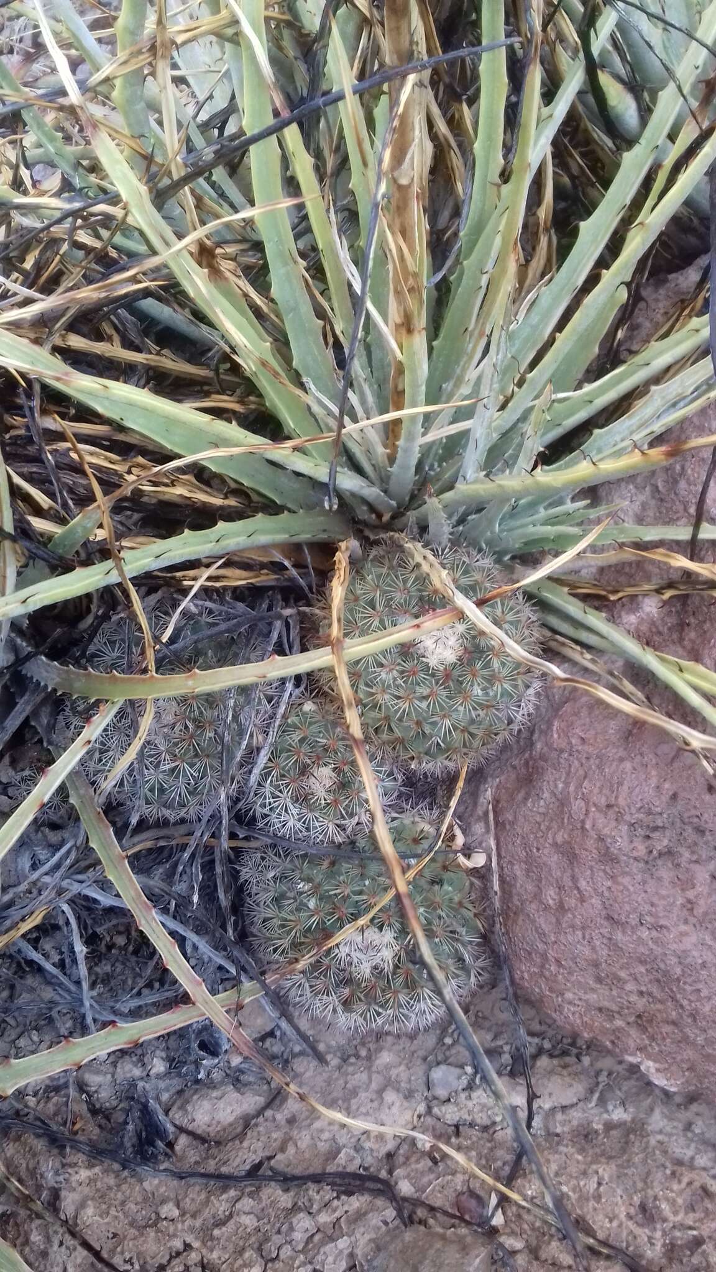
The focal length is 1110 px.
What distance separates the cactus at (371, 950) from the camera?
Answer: 42.6 cm or so.
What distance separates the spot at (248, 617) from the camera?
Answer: 41.9 cm or so.
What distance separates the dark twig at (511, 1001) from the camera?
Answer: 42.2 cm or so.
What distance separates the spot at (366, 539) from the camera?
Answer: 44.5 cm or so.
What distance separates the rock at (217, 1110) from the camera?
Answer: 43.1 cm or so.
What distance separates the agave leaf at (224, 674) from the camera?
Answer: 33.6 cm or so.
